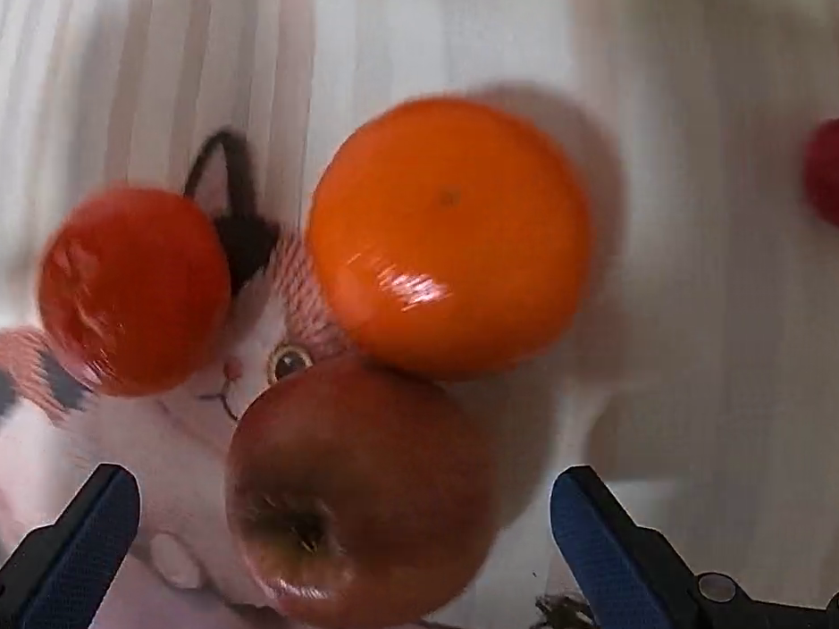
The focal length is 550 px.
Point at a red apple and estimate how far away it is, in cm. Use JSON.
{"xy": [358, 472], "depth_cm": 10.0}
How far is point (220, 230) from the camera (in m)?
0.184
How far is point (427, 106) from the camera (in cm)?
11.0
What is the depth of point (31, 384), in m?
0.234
